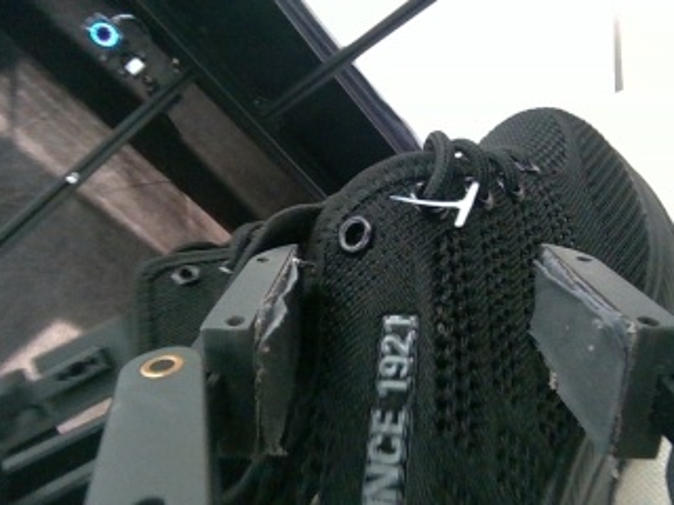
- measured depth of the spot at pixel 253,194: 1.61m.
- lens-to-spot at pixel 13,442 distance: 0.15m.
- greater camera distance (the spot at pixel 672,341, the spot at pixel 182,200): The spot at pixel 182,200.
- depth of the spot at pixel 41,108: 1.20m.
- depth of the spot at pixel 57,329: 1.16m.
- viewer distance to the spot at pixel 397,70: 1.30m.
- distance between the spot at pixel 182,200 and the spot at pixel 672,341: 1.45m.
